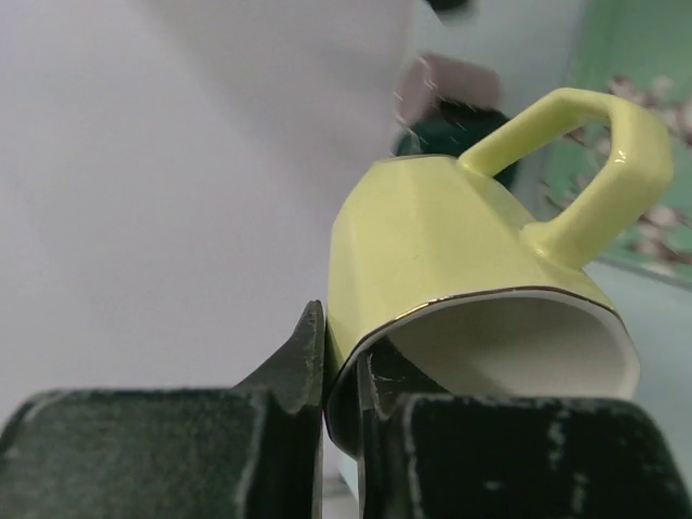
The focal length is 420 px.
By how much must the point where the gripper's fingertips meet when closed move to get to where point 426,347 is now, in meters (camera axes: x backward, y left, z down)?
(-0.008, -0.030, 0.014)

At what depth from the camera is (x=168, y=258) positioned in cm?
57.8

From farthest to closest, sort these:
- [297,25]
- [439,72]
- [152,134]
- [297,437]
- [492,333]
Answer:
1. [297,25]
2. [152,134]
3. [439,72]
4. [492,333]
5. [297,437]

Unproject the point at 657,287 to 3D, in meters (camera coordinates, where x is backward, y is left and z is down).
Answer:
(-0.297, -0.219, 0.017)

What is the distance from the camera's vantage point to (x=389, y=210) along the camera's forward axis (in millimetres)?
129

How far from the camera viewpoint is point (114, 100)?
51.1 cm

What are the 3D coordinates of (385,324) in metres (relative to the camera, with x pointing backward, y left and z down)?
(-0.093, -0.008, 0.014)

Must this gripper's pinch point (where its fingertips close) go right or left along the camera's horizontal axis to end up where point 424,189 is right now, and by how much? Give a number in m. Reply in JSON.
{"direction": "right", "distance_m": 0.025}

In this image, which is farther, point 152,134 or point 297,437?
point 152,134

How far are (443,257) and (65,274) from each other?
0.578m

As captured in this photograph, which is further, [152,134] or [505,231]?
[152,134]

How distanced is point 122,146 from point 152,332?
253mm

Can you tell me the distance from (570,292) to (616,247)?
0.273m

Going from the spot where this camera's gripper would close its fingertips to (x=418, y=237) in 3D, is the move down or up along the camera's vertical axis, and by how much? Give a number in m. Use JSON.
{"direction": "up", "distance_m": 0.024}

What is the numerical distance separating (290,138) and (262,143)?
41mm

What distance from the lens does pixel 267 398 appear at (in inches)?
1.42

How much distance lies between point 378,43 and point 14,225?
0.539m

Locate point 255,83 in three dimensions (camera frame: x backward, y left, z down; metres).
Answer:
(-0.570, 0.128, -0.243)

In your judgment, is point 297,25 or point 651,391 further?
point 297,25

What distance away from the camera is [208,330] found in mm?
622

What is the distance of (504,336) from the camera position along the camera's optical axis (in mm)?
150

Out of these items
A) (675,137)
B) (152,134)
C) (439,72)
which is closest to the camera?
(675,137)

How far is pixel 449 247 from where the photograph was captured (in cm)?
10.5

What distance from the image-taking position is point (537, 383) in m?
0.140

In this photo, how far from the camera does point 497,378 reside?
150 millimetres

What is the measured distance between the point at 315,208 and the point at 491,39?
1.051 ft

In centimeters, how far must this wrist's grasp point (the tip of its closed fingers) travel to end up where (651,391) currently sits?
27.3
